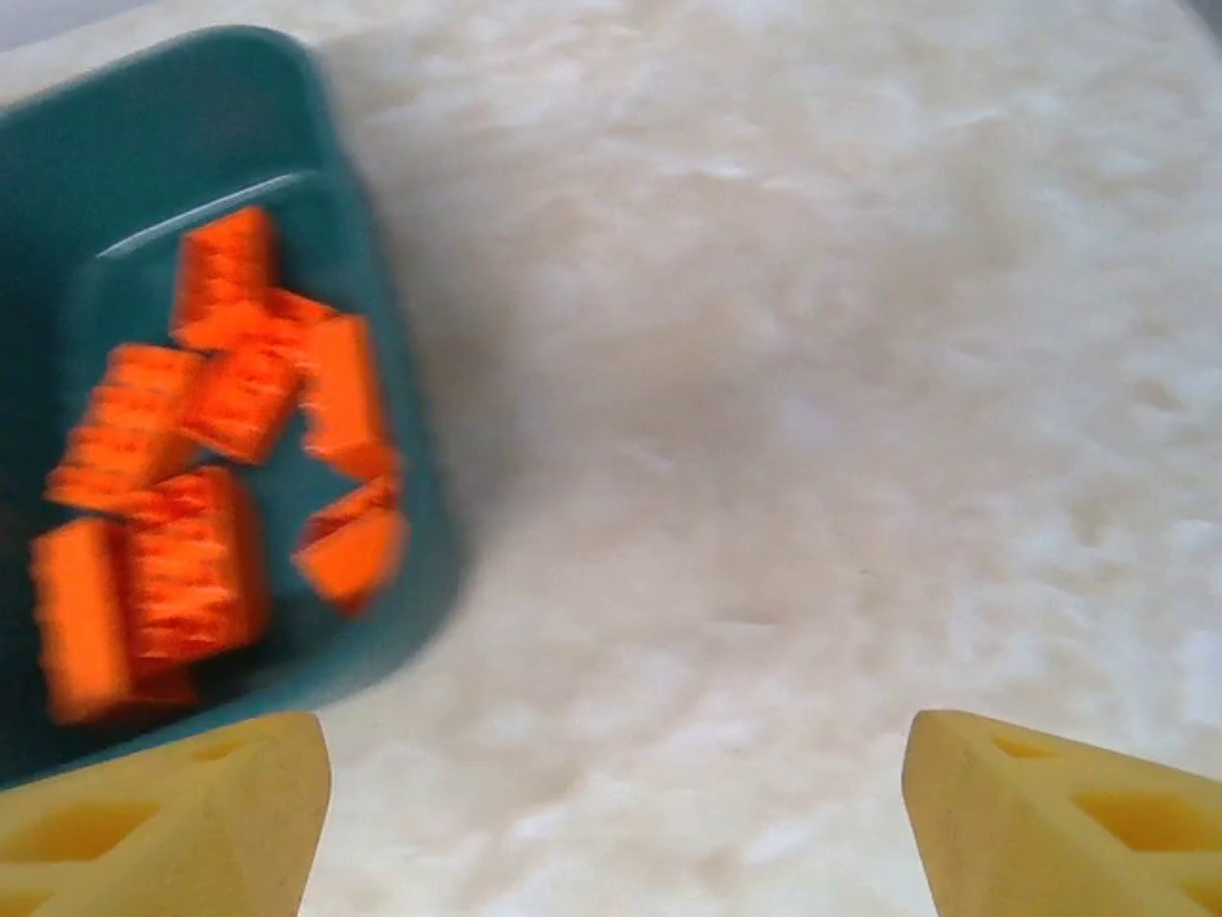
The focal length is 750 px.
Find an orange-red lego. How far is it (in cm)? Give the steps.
Position in the image: (128, 444)
Opposite edges: (89, 410), (188, 459)
Apparent size = √((188 - 89)² + (459 - 410)²) = 110 px
Physical size ≈ 3.8 cm
Distance = focal length · physical size / apparent size = 750 · 3.8 / 110 = 25.9 cm
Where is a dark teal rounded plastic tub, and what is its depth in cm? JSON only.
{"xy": [205, 125], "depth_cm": 28.6}
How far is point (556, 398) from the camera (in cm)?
26.7
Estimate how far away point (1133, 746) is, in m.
0.201
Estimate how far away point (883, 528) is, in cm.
23.3
